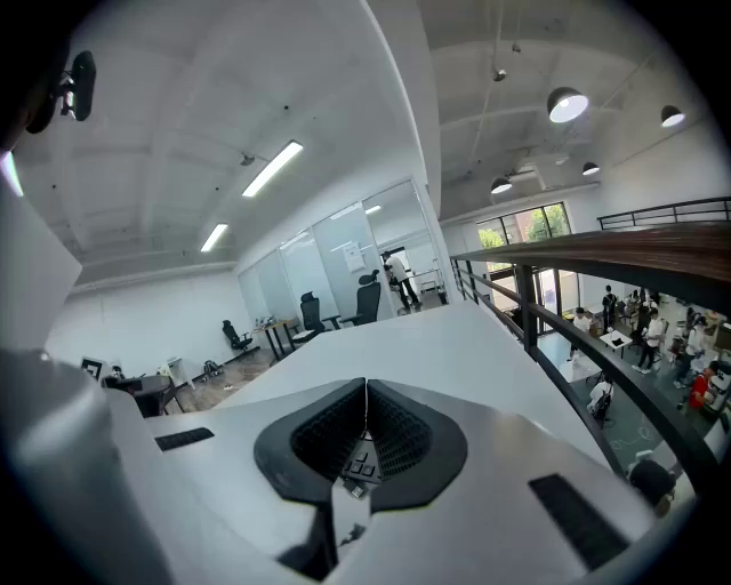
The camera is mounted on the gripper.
**Find the distance between pixel (472, 191) and the camera. (in metres)**
4.13

**Find the distance between pixel (447, 160) and the camera. (in metres)**
3.29

**Find the distance between pixel (361, 208) and the camera. (in metres)**
2.80

